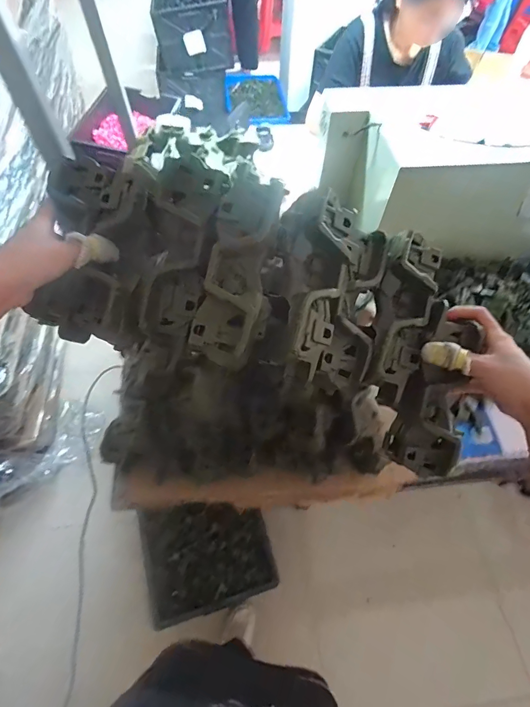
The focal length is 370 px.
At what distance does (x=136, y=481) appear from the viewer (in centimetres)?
64.3

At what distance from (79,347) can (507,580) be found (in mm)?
1630

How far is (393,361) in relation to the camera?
0.38 metres

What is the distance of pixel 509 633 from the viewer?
0.94 m

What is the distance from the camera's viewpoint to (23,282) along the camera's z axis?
1.015 feet

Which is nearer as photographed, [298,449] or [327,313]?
[327,313]

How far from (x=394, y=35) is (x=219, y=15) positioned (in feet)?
5.03

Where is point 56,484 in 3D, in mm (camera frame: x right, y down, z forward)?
(-721, 454, 1289)

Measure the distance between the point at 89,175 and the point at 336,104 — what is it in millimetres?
645

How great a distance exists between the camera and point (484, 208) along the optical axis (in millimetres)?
787

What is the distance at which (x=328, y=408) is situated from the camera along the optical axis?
22.79 inches

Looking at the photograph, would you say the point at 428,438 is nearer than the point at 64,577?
Yes

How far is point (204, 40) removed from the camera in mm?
2180

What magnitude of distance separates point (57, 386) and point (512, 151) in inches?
60.32

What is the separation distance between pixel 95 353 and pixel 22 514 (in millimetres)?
639

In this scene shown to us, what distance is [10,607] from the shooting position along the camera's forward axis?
1.16m

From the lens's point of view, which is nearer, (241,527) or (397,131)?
(397,131)

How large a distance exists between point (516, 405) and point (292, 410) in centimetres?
28.9

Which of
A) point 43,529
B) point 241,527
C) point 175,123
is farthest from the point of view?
point 43,529

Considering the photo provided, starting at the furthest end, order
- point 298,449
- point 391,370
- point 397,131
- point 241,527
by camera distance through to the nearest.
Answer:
point 241,527
point 397,131
point 298,449
point 391,370

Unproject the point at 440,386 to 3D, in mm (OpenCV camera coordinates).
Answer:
(178, 34, 377)

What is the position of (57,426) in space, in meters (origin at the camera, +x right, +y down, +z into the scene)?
(-0.812, 0.284, 1.459)

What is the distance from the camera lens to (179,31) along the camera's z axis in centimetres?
209.7
